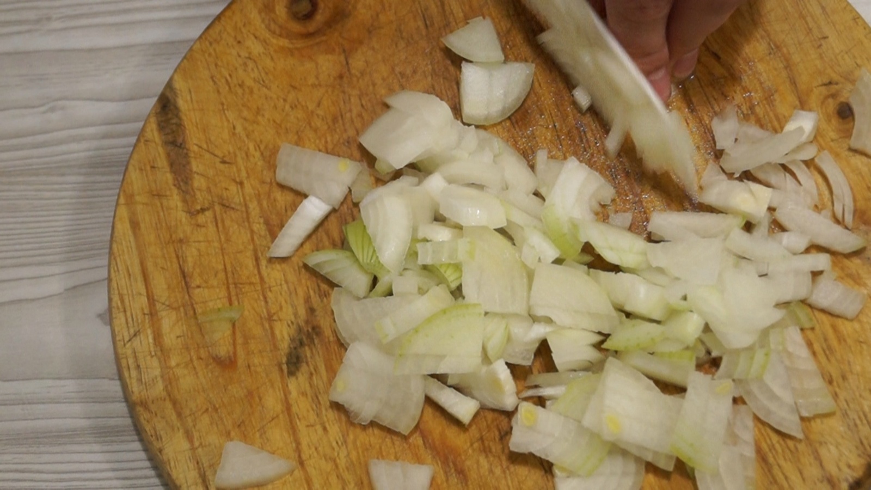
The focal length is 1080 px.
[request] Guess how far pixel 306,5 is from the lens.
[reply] 339 millimeters
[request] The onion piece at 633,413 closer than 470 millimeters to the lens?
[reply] yep
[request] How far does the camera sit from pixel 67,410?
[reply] 338 millimeters
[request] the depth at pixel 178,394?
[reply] 302 millimeters
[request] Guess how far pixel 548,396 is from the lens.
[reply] 306 millimeters
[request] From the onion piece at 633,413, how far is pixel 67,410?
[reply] 176 millimeters
